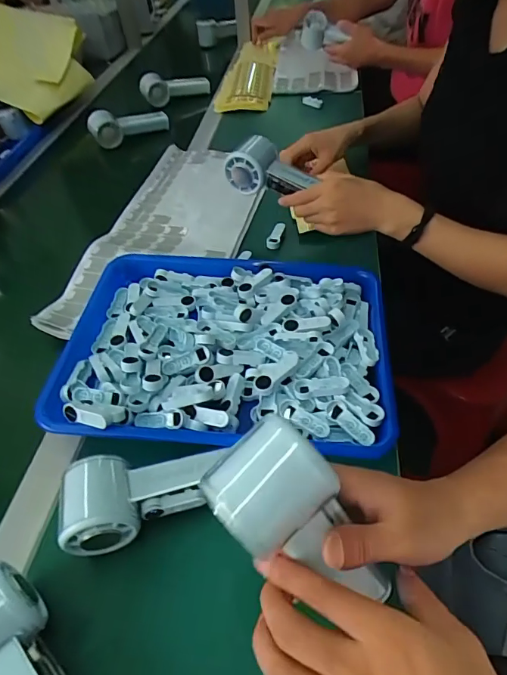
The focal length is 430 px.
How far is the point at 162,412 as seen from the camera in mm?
400

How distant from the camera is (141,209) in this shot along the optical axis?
66.0cm

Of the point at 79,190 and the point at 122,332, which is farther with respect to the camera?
the point at 79,190

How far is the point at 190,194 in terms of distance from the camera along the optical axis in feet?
2.27

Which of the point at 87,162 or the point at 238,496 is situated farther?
the point at 87,162

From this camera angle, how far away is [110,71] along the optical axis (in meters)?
1.09

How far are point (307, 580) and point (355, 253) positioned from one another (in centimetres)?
44.9

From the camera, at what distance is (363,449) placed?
1.204 ft

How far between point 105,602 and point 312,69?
1.05 m

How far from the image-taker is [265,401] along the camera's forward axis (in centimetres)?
40.7

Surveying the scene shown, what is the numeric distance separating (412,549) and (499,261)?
36.0cm

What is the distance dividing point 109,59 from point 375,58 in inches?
25.98

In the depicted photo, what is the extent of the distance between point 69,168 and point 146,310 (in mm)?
512

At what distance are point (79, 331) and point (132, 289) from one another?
7.7 centimetres

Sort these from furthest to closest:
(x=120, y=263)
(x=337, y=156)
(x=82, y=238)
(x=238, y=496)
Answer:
1. (x=82, y=238)
2. (x=337, y=156)
3. (x=120, y=263)
4. (x=238, y=496)

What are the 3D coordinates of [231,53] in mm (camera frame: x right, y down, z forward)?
(-61, -773, 1170)

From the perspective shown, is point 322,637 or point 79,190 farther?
point 79,190

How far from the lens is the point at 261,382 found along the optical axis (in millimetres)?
407

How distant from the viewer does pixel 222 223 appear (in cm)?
63.5

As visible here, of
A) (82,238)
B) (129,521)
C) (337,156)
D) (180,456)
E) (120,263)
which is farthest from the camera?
(82,238)

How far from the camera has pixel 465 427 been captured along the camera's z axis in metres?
0.83

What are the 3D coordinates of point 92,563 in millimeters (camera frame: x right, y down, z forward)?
(-126, 177, 339)

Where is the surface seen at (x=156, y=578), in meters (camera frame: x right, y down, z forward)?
(-0.077, 0.192, 0.344)
